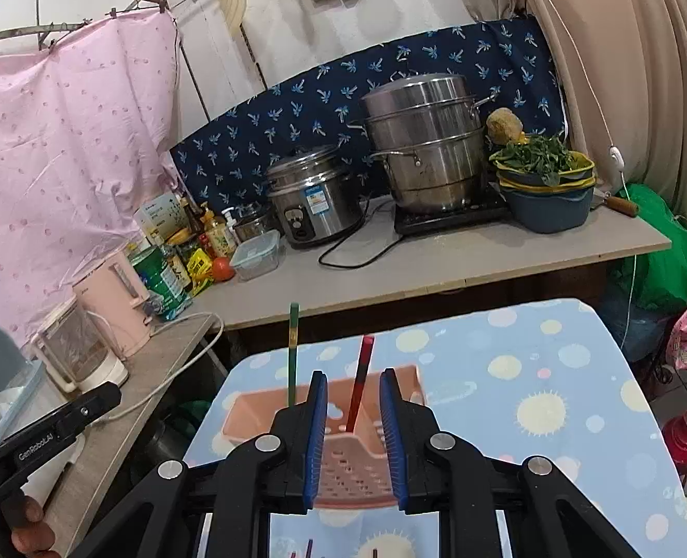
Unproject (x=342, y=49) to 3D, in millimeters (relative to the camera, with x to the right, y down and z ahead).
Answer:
(-11, -826, 939)

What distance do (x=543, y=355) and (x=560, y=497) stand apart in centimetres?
40.0

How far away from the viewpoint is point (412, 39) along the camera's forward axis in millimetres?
792

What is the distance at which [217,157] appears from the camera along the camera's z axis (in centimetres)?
112.6

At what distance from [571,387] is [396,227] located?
1.773 ft

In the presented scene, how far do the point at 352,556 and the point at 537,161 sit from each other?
2.207 feet

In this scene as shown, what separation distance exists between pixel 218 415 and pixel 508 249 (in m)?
0.64

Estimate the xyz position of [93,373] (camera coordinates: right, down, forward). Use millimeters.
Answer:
(-572, 200, 544)

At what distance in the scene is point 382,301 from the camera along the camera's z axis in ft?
1.96

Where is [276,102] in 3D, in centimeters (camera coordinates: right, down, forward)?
(-23.3, -61.1, 97.6)

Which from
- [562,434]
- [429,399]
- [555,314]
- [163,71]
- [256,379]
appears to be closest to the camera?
[562,434]

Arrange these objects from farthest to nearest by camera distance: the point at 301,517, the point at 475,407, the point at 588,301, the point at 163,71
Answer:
the point at 163,71, the point at 588,301, the point at 475,407, the point at 301,517

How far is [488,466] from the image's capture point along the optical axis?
0.06 meters

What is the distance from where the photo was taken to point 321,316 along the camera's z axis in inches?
26.27

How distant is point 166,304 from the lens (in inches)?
32.69

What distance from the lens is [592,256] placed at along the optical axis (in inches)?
18.45

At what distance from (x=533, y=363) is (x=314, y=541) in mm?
353

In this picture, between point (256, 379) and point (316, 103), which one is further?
point (316, 103)

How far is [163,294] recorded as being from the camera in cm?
82.1

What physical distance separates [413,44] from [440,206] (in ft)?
1.91

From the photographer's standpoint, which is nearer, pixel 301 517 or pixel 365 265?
pixel 301 517

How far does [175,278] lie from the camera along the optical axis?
869 mm

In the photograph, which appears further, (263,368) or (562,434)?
(263,368)
